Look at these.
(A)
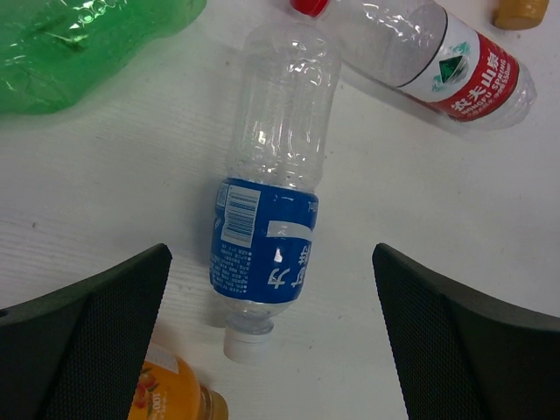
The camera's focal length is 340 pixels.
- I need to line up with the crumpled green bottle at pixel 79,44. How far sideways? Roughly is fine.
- left: 9 centimeters
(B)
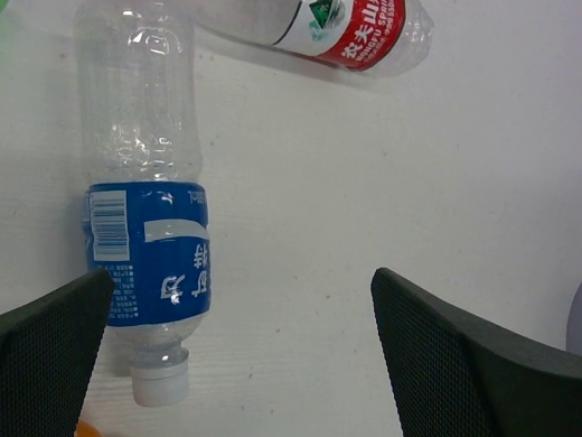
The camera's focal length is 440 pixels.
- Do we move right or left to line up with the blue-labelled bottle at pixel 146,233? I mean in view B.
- left
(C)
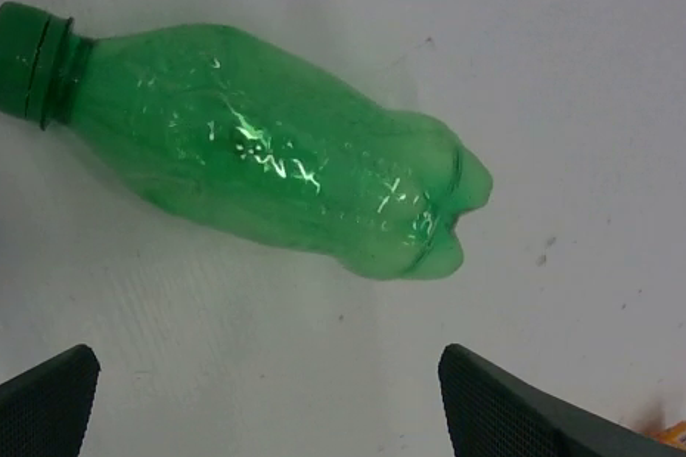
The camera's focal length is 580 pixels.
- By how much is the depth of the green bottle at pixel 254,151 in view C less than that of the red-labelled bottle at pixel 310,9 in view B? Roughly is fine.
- 10 centimeters
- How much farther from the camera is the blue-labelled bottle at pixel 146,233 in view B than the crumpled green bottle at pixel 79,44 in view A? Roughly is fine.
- 4 centimeters
